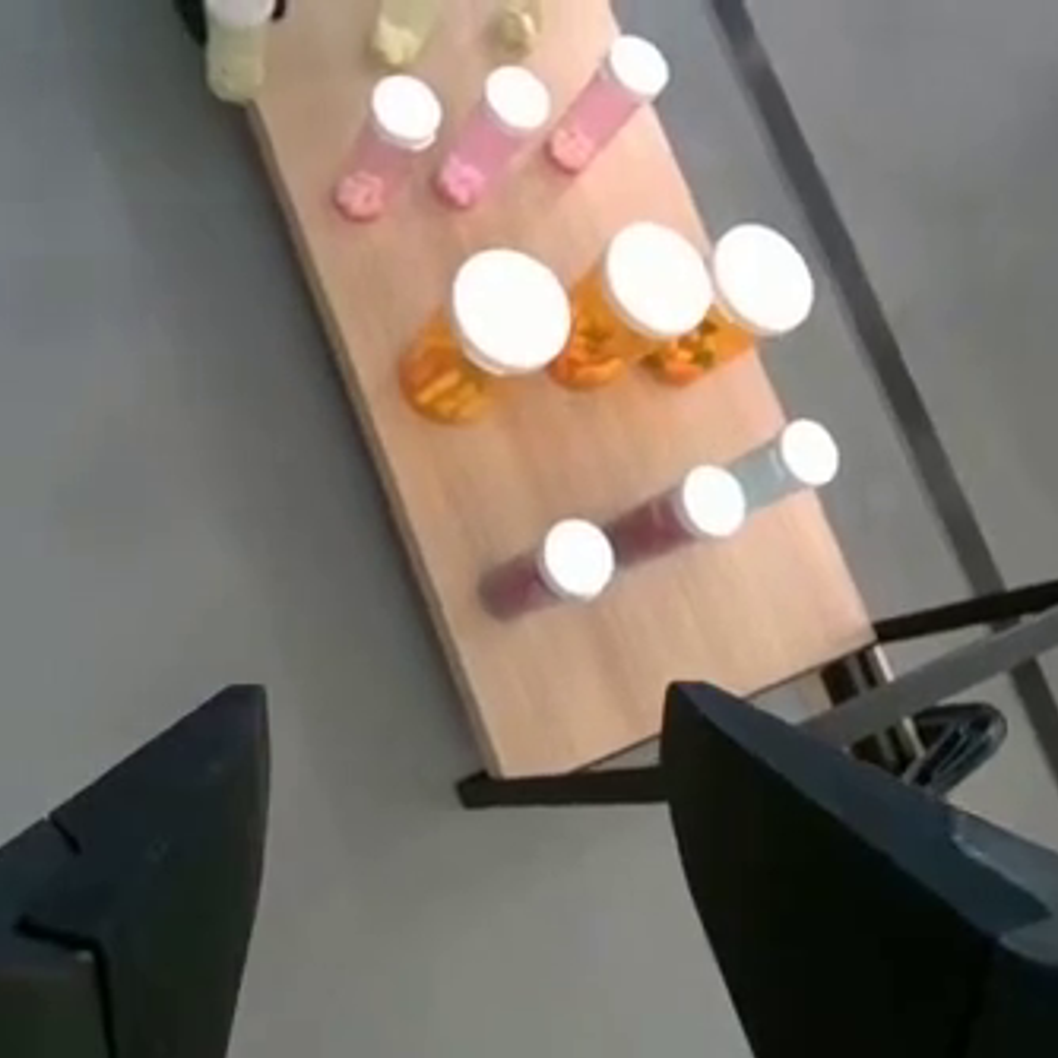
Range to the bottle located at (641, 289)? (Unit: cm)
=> 37.3 cm, roughly.
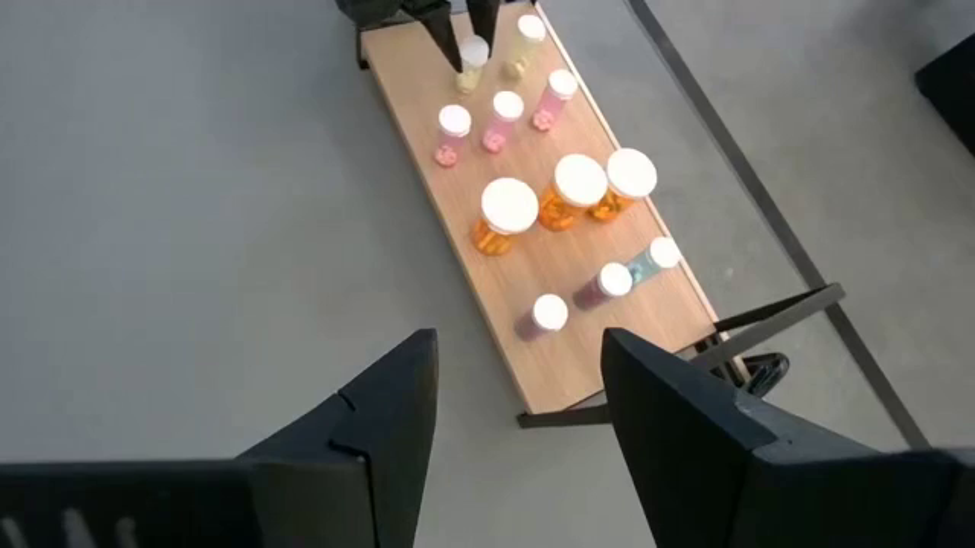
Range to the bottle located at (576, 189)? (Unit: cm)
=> 39.1 cm, roughly.
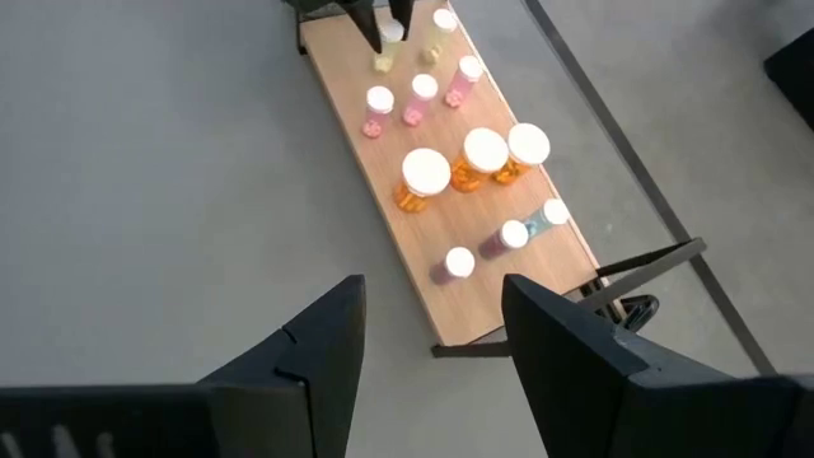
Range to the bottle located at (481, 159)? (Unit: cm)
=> 38.8 cm, roughly.
